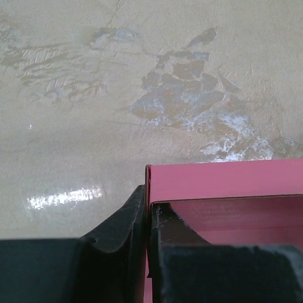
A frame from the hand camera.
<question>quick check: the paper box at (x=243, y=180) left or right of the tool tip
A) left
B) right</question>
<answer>B</answer>
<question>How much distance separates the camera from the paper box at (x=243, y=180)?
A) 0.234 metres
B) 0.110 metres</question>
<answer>B</answer>
